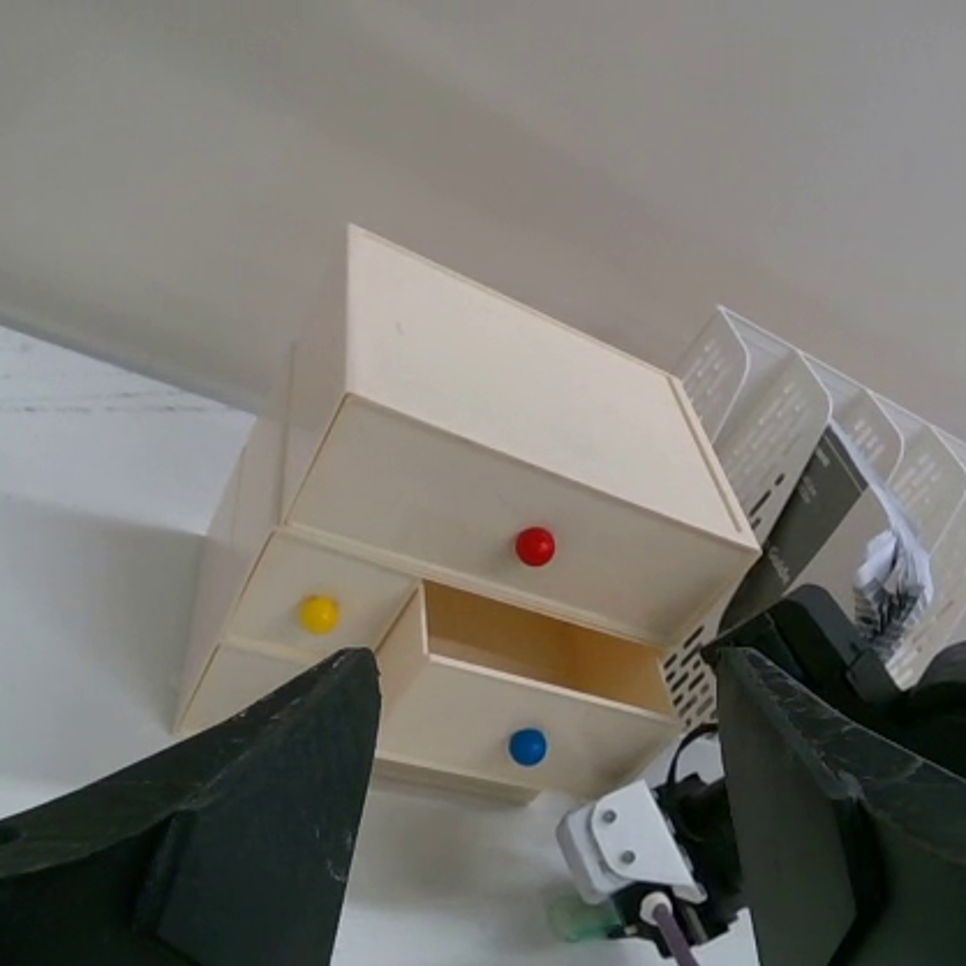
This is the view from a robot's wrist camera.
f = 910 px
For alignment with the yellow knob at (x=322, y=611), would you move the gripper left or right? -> Left.
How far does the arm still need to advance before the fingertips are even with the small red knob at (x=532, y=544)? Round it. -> 20 cm.
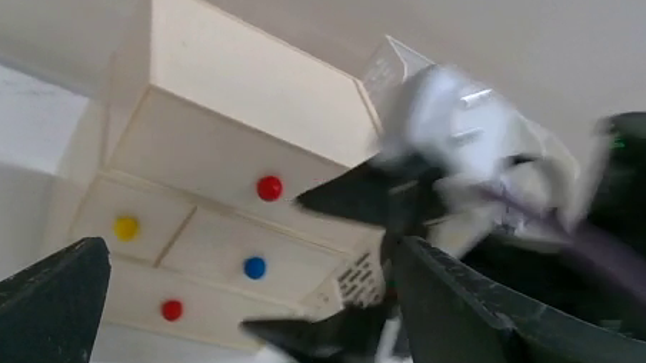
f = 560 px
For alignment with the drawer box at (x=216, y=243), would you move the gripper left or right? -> Left.
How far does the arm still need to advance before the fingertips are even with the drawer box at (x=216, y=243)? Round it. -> 16 cm.
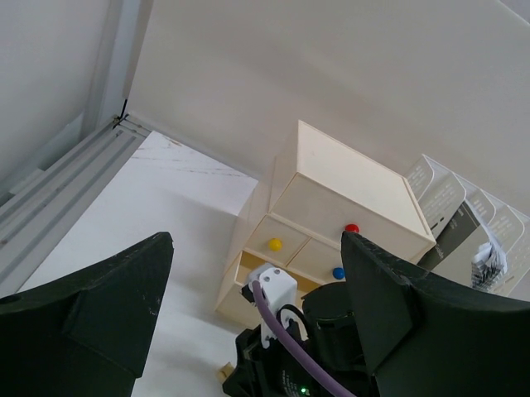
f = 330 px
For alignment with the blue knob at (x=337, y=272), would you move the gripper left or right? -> Right.
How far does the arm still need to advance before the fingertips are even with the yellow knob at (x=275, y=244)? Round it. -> 17 cm.
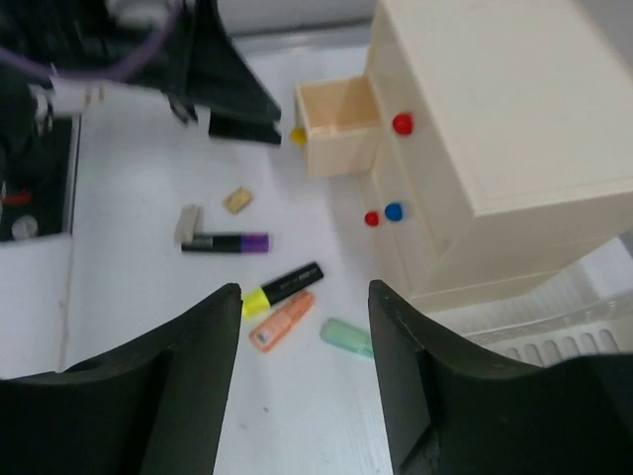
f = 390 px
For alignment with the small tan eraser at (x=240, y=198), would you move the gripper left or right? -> Left.
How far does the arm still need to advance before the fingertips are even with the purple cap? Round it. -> 22 cm.
